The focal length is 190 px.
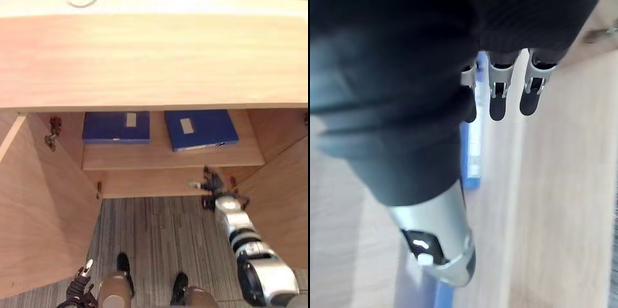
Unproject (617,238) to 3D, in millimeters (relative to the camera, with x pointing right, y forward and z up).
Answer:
(439, 527, -244)

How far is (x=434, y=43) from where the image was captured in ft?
0.17

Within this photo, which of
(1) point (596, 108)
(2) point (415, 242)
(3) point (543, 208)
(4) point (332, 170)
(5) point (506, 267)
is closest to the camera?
(2) point (415, 242)

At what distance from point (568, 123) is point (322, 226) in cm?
72.4

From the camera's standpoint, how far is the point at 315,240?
0.44 meters

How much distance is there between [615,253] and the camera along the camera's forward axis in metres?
0.53

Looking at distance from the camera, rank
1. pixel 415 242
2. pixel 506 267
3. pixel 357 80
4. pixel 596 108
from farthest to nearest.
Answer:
pixel 596 108, pixel 506 267, pixel 415 242, pixel 357 80

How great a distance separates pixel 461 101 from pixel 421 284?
16.95 inches

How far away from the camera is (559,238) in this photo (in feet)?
1.95

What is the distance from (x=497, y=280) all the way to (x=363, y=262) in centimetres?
37.4

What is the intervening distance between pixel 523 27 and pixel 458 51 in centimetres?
2.4

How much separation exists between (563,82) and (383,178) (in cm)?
72.9

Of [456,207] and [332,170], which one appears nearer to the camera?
[456,207]

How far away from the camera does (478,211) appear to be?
326mm

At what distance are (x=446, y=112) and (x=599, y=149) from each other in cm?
61.9

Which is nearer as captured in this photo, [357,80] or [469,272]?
[357,80]

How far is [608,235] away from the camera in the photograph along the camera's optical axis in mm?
512

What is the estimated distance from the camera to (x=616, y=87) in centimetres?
54.1

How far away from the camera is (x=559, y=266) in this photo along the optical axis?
58.2cm

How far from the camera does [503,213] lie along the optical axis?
287 millimetres

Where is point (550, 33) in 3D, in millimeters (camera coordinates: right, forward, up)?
(29, 65, 40)

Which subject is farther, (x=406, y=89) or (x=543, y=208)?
(x=543, y=208)

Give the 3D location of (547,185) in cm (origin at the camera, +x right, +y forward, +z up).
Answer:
(28.4, 64.6, -10.8)
